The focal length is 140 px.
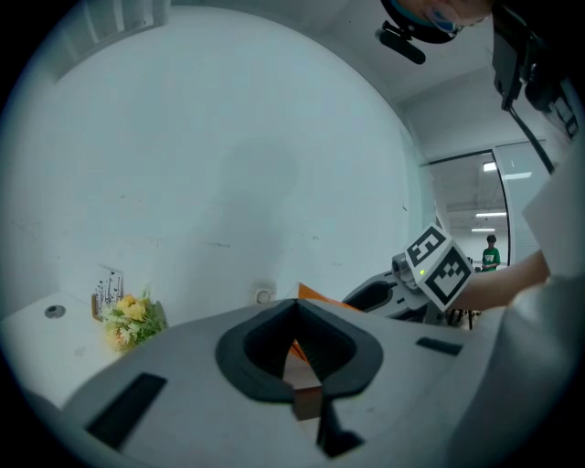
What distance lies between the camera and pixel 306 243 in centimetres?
41.7

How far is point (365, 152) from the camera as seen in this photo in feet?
1.876

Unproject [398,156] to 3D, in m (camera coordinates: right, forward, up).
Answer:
(0.766, 0.780, 0.554)

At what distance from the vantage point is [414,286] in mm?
128

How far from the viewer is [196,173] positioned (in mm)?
276

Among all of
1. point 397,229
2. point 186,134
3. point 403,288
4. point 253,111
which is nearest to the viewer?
point 403,288

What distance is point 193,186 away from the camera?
0.275 m

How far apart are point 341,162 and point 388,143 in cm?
59.3

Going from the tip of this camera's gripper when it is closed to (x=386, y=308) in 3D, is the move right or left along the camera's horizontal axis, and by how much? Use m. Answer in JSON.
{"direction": "right", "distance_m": 0.115}

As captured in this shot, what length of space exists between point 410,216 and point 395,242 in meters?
0.350

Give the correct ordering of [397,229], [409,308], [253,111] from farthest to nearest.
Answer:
1. [397,229]
2. [253,111]
3. [409,308]

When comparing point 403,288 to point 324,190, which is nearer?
point 403,288

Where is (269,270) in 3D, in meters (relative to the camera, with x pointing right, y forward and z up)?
(-0.065, 0.363, -0.101)

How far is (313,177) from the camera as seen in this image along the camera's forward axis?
430mm

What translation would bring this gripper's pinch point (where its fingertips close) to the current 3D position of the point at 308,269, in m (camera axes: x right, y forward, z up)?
(0.039, 0.310, -0.060)

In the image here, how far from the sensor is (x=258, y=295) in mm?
221

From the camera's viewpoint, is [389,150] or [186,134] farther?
[389,150]

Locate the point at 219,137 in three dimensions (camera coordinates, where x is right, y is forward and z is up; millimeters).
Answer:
(-194, 296, 253)

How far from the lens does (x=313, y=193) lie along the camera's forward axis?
16.96 inches

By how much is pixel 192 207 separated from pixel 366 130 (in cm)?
87.4

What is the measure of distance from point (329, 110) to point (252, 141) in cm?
41.2

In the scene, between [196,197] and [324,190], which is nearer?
[196,197]

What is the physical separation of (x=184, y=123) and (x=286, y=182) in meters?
0.331

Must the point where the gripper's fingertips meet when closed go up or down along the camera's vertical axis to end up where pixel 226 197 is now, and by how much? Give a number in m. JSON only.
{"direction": "up", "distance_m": 0.139}

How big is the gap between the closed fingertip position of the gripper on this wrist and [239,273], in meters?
0.265

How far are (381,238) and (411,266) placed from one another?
1.825ft

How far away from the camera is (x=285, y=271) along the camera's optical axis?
0.385m
